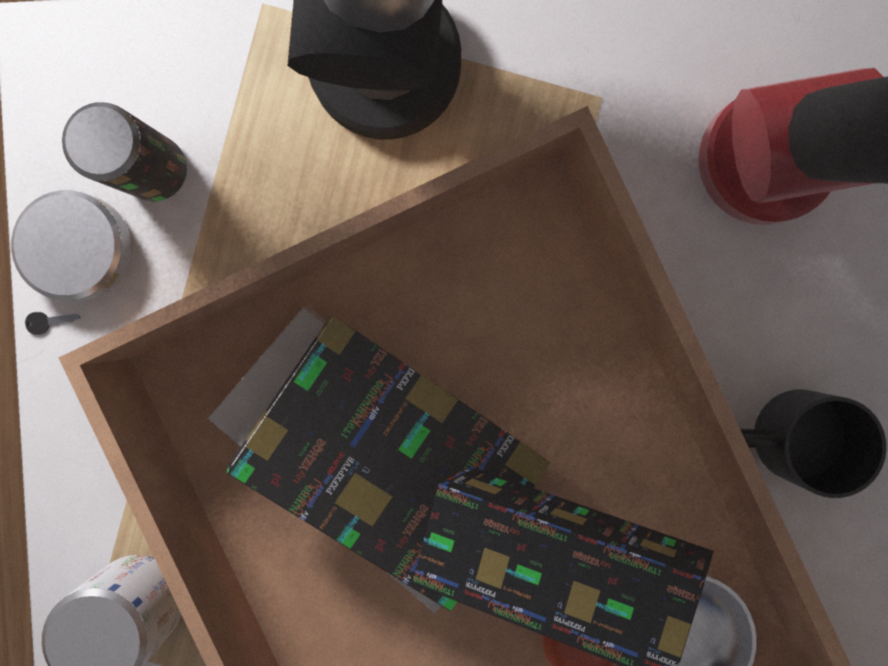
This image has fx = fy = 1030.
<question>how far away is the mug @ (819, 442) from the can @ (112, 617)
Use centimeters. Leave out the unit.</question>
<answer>55.2</answer>
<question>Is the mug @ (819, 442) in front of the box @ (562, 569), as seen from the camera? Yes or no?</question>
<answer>No.</answer>
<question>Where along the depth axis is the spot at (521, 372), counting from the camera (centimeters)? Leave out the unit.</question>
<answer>82.2</answer>
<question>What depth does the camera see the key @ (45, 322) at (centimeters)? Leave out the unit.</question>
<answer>82.1</answer>
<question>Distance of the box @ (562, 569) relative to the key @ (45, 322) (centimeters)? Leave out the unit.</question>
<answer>45.4</answer>
